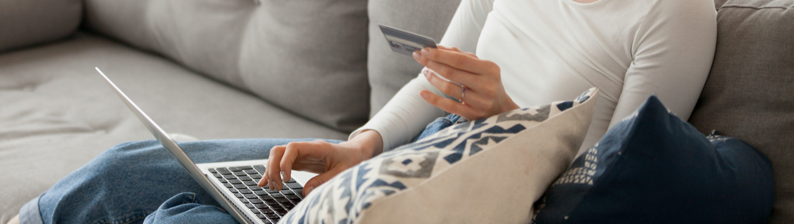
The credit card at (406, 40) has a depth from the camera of 82 centimetres.
